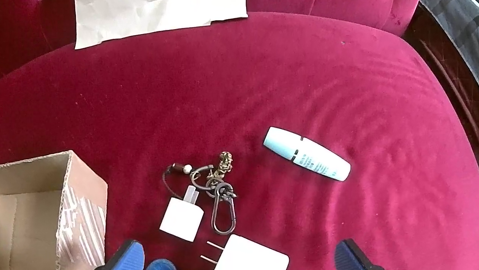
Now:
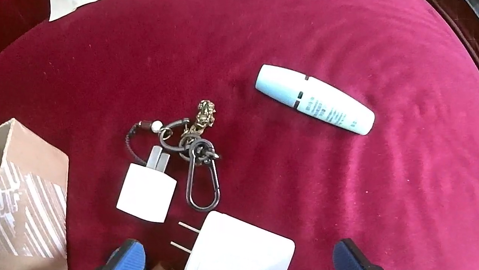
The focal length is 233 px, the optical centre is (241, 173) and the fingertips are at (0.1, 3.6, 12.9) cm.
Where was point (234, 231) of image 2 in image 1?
[249, 248]
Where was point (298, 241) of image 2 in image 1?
[292, 258]
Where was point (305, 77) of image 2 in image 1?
[301, 138]
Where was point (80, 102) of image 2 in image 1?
[115, 137]
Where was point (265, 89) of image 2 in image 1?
[271, 146]
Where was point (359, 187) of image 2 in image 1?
[337, 220]
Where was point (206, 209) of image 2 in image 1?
[226, 233]
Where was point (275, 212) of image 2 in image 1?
[276, 237]
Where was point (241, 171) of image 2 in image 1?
[252, 206]
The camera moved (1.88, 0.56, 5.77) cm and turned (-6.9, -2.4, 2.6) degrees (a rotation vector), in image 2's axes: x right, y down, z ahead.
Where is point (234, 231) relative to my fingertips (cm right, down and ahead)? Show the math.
In image 1: (249, 248)
Lens distortion: small
Without the rotation = (249, 248) rotated by (6.9, 2.4, -2.6) degrees = (261, 218)
Parallax in x = 261 - 234 = 27 px
Pixels from centre = 261 - 241 = 20 px
Depth = (focal length * move right - pixels from centre * move ahead) / parallax = (233 * 1.88 - 20 * 5.77) / 27 = (438.04 - 115.4) / 27 = 322.64 / 27 = 11.9 cm
Right of the camera = (x - centre x) * depth / focal length = (234 - 241) * 11.9 / 233 = -0.4 cm
Down from the camera = (y - centre y) * depth / focal length = (231 - 173) * 11.9 / 233 = 3.0 cm
Offset = (right, down, depth) - fingertips = (-0.4, 3.0, 11.9) - (0.1, 3.6, 12.9) = (-0.5, -0.6, -1.0) cm
Between the fingers? yes
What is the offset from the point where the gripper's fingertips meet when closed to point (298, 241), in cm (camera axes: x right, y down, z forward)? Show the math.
In image 1: (292, 258)
Lens distortion: too large to triangulate
Depth ≈ 14.3 cm
Right of the camera ≈ 3.7 cm
Down from the camera ≈ 4.4 cm
Offset = (right, down, depth) - fingertips = (3.7, 4.4, 14.3) - (0.1, 3.6, 12.9) = (3.6, 0.8, 1.4) cm
Between the fingers? maybe
